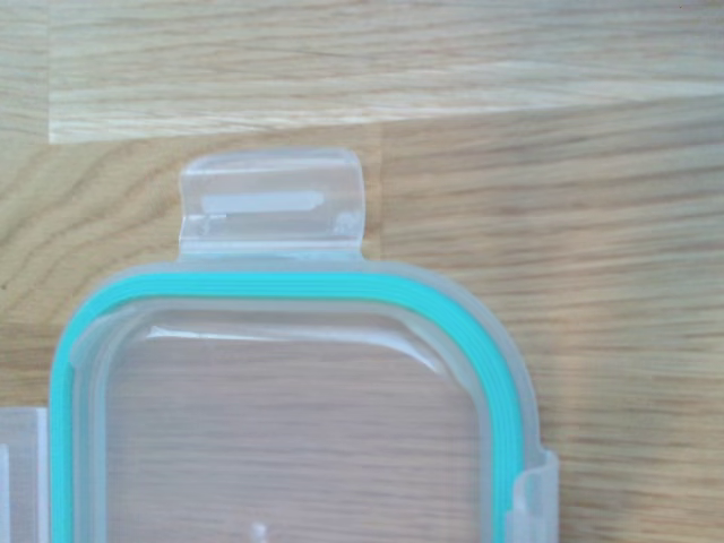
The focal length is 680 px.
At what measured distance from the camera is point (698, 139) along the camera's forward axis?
0.137 meters

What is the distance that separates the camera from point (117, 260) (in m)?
0.186

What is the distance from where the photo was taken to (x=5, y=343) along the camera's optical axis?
0.655ft

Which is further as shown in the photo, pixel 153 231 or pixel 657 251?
pixel 153 231

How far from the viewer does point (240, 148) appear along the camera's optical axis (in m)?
0.172

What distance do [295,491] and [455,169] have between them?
87 millimetres

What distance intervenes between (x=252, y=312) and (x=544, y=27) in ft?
0.312

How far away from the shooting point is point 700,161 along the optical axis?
13.7 cm

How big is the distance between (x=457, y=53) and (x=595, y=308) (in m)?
0.064

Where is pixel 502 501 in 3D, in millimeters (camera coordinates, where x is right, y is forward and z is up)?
(29, 149, -49)

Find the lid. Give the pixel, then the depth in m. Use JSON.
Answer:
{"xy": [294, 407], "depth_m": 0.168}

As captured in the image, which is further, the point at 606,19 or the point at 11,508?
the point at 11,508

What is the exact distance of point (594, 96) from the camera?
0.144 metres

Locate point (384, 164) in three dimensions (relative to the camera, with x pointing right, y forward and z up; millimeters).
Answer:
(3, 159, 26)

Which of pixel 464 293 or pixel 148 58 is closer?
pixel 464 293

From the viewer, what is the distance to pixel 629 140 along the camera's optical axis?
142 millimetres

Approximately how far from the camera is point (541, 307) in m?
0.148

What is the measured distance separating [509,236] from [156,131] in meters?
0.097
